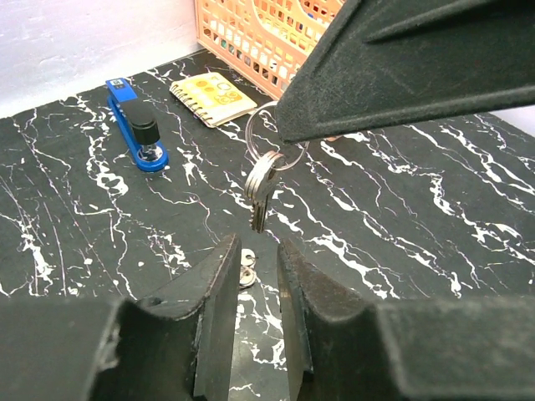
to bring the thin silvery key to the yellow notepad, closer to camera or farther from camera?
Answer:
farther
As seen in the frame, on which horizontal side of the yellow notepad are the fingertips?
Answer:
right
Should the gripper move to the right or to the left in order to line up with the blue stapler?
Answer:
left
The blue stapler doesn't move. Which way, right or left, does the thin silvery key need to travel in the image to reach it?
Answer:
left
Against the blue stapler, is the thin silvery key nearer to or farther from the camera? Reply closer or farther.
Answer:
closer
